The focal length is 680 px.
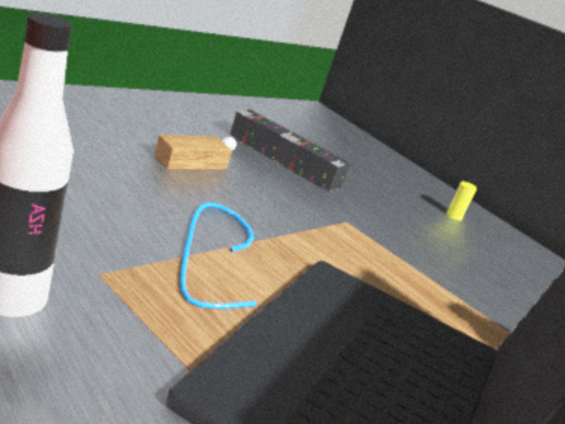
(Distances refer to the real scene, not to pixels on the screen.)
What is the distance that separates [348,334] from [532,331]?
155mm

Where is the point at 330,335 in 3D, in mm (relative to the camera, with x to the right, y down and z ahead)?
(44, 113, 622)

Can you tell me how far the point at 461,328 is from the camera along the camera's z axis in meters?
0.74

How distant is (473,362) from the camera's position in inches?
25.83

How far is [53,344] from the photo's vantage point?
20.14 inches

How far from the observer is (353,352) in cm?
60.8

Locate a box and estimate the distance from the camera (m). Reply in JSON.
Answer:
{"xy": [290, 150], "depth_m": 0.988}

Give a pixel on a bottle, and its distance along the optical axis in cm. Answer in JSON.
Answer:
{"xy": [26, 178], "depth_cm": 47.2}

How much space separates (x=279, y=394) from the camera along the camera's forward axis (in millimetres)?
527

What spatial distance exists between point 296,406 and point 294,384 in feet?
0.09

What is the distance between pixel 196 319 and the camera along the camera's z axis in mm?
600

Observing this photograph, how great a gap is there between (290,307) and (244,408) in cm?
15.8

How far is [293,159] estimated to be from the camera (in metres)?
0.99

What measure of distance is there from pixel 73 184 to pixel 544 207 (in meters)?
0.68

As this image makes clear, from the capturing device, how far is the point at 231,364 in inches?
21.27

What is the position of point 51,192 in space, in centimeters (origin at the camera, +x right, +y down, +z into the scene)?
(-17.0, -1.5, 48.9)
